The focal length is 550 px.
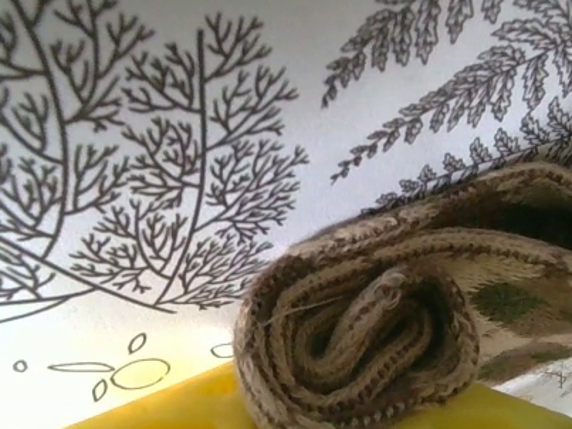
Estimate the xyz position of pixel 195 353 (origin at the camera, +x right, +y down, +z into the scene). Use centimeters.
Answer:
(-1.4, 2.2, 9.0)

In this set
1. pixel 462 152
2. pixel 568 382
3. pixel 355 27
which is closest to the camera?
pixel 355 27

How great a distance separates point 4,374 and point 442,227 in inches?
2.49

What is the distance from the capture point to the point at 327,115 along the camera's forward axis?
0.06m

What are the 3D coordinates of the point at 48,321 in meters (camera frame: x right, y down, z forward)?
(-0.030, 0.013, 0.072)

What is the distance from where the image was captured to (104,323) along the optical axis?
7.6 centimetres

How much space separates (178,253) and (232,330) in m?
0.02

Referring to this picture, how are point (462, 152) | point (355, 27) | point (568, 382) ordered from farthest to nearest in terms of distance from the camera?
point (568, 382) > point (462, 152) > point (355, 27)

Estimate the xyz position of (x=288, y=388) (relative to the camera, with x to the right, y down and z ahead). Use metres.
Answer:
(0.000, 0.022, 0.071)

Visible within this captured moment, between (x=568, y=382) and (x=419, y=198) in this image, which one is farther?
(x=568, y=382)

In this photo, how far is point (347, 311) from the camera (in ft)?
0.25

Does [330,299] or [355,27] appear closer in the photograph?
[355,27]

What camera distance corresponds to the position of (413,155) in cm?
7.1

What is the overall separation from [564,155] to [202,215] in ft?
0.19

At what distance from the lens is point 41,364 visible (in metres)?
0.08

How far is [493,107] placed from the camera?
70mm

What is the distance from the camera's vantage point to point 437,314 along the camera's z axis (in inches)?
3.00

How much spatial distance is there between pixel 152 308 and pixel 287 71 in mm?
40

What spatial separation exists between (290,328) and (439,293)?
0.068ft

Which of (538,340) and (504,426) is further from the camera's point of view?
(538,340)

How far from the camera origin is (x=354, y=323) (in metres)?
0.07

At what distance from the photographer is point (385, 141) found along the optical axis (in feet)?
0.22

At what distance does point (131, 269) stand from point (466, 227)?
0.04 meters
